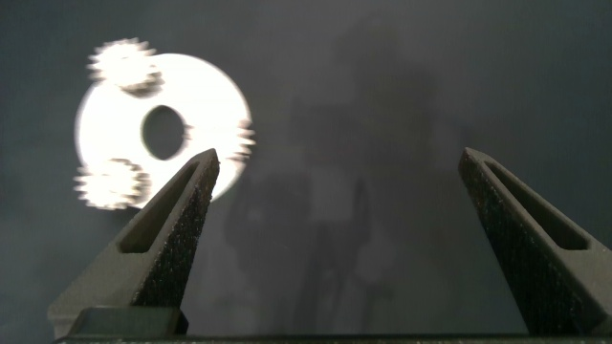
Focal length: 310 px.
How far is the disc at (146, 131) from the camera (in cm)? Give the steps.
True size ≈ 15.6 cm
Endpoints: (76, 140), (250, 119)
Size in pixels = √((250 − 76)² + (140 − 119)²) = 175 px
Depth = focal length × true size / size in pixels = 310 × 15.6 / 175 = 27.6 cm
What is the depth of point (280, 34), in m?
0.29
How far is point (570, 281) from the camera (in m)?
0.07
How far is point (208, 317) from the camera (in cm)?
28.5
